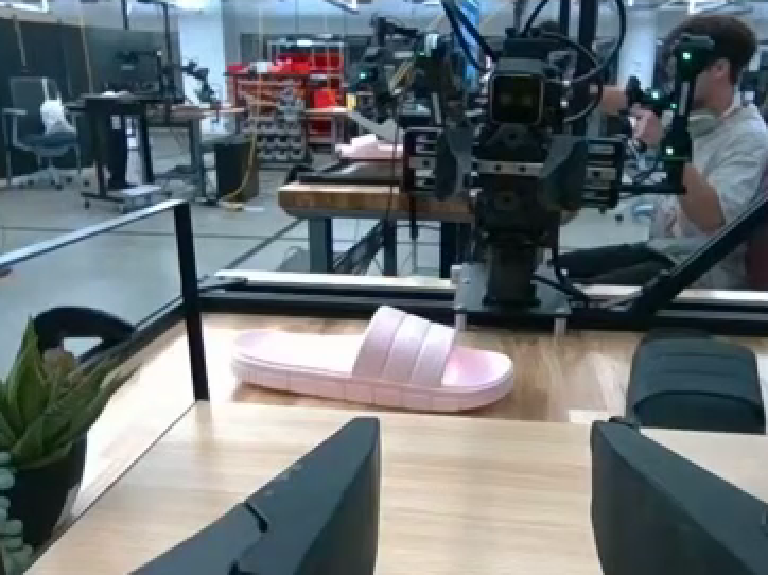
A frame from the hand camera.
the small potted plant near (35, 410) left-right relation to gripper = Left.
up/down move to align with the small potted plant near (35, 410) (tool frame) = 0.103 meters down.
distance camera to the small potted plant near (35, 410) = 0.356 meters.
